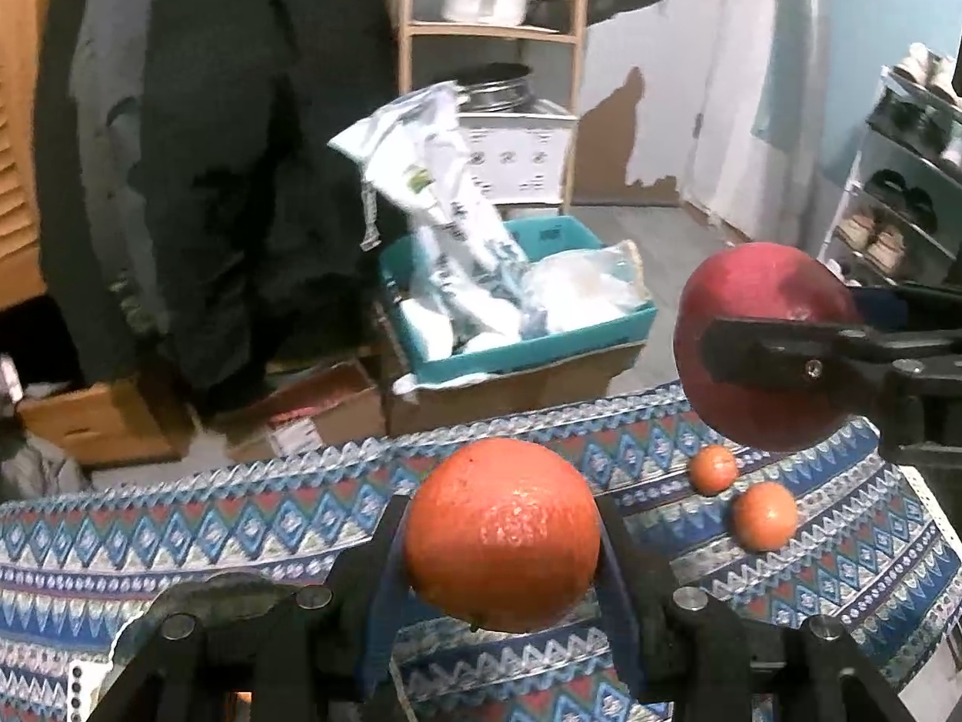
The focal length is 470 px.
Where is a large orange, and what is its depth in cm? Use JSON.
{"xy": [502, 521], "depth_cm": 9.0}
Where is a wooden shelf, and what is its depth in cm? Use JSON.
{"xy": [494, 32], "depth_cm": 58.9}
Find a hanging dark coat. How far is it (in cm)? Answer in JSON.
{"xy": [218, 136], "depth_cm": 36.7}
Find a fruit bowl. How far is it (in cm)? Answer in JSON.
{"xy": [194, 594], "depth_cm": 27.6}
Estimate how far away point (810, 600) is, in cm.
33.4
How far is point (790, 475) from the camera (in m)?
0.439
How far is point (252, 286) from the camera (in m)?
0.560
